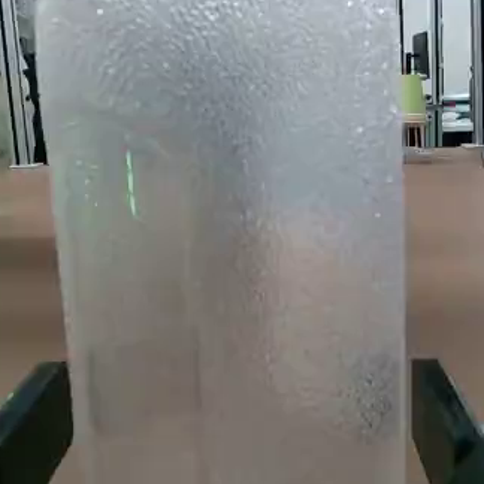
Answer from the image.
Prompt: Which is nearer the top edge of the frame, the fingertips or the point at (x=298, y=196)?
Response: the point at (x=298, y=196)

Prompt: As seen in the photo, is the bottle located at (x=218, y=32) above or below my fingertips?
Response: above

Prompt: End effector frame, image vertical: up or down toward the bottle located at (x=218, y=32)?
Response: up

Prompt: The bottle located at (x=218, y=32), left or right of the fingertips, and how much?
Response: left by 3 millimeters

